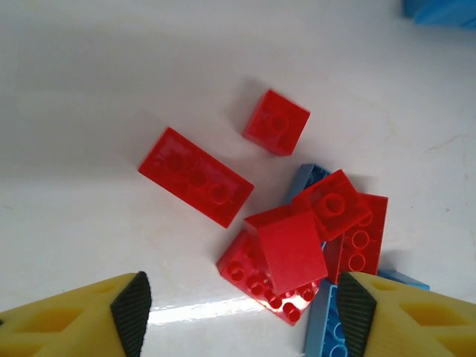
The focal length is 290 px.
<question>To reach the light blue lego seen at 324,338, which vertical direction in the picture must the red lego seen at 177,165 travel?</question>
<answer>Down</answer>
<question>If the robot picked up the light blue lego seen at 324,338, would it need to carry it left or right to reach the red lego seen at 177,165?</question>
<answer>Left</answer>
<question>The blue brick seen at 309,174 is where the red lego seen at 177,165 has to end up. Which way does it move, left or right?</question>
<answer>Right</answer>
